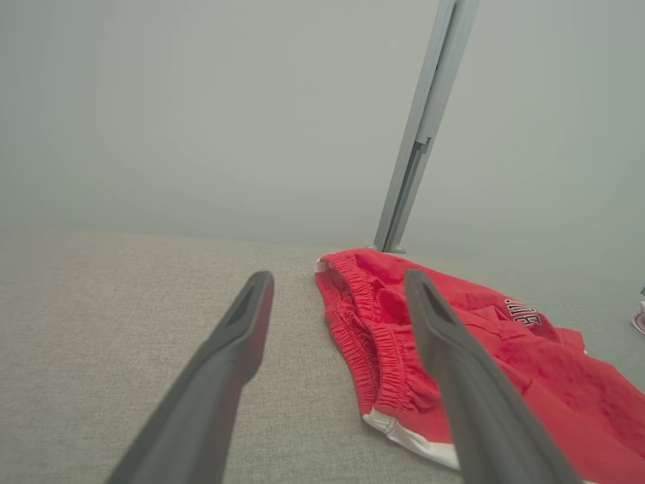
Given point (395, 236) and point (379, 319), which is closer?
point (379, 319)

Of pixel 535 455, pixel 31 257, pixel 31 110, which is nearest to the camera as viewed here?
pixel 535 455

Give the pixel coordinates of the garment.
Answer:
(519, 363)

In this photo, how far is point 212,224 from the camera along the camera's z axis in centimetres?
70.4

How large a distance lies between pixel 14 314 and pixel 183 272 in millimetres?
129

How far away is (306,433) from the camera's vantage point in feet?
0.68

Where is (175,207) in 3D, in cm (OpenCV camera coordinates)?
(-29.0, -6.8, 67.4)

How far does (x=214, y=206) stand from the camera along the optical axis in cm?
68.6

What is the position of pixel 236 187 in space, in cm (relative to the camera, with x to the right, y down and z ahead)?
(-17.1, -10.7, 67.5)

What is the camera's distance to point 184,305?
295 millimetres

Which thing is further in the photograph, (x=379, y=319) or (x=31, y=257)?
(x=31, y=257)

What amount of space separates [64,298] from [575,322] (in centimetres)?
52.7

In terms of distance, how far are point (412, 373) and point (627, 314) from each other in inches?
16.91

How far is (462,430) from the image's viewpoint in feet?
0.21

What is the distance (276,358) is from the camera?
0.26 meters

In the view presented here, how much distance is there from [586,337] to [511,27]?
58.8 centimetres

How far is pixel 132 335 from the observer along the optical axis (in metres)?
0.26

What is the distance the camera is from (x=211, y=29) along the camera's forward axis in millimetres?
541
